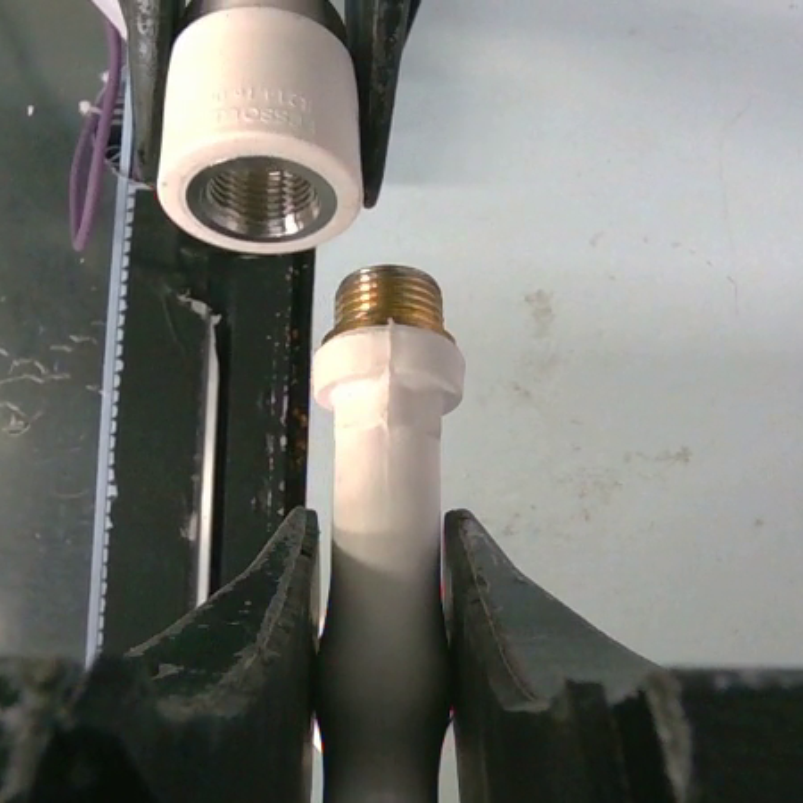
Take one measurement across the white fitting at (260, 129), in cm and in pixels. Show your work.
Real span ≈ 3.4 cm
Opposite edges: (163, 129), (357, 129)
Span in the image = 357 - 163 = 194 px
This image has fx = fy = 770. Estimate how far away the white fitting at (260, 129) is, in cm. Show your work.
Distance from the camera = focal length * real span / span in the image = 770 * 3.4 / 194 = 13.5 cm
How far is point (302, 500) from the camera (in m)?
0.539
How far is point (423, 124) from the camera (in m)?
0.575
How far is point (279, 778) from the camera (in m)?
0.086
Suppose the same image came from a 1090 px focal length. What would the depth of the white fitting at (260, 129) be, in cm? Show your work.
Distance from the camera = focal length * real span / span in the image = 1090 * 3.4 / 194 = 19.1 cm
